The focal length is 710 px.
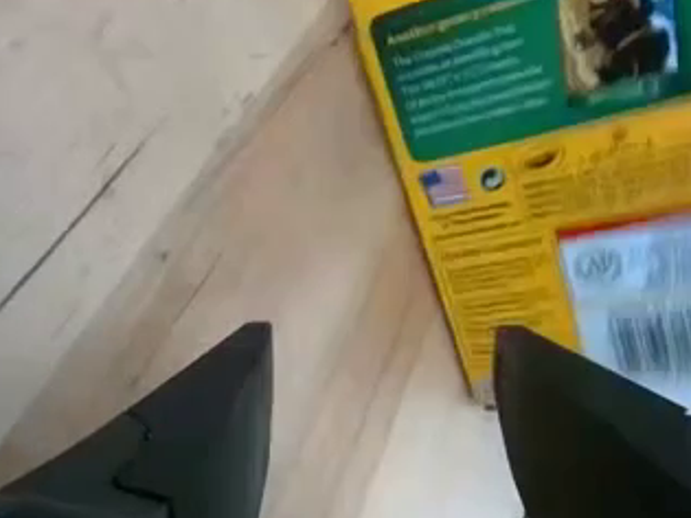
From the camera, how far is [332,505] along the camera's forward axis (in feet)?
0.465

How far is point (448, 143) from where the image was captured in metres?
0.157

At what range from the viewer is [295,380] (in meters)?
0.136

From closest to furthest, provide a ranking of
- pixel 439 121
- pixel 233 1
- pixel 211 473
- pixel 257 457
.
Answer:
pixel 211 473 < pixel 257 457 < pixel 233 1 < pixel 439 121

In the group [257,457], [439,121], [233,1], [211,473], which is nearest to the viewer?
[211,473]

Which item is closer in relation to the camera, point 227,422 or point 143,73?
point 227,422

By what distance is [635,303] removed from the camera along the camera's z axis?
159 mm

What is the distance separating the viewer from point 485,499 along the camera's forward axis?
18.8 cm

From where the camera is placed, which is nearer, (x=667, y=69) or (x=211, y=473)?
(x=211, y=473)

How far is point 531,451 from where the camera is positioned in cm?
9.3

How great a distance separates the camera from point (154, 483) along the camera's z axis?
6.1 cm

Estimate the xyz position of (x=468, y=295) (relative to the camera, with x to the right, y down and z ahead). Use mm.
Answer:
(29, 9, 172)

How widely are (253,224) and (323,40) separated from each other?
0.046m

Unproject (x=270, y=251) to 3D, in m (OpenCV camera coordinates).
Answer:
(-0.014, -0.001, 0.133)

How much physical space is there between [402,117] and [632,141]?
48 millimetres

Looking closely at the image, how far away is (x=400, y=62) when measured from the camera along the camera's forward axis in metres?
0.153

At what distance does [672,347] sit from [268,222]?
0.313 feet

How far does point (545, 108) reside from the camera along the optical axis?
0.148m

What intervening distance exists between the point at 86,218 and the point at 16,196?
11mm

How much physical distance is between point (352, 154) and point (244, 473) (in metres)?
0.084

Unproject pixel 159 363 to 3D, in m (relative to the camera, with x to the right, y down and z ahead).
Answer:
(-0.030, 0.016, 0.112)

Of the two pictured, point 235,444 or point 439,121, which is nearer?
point 235,444
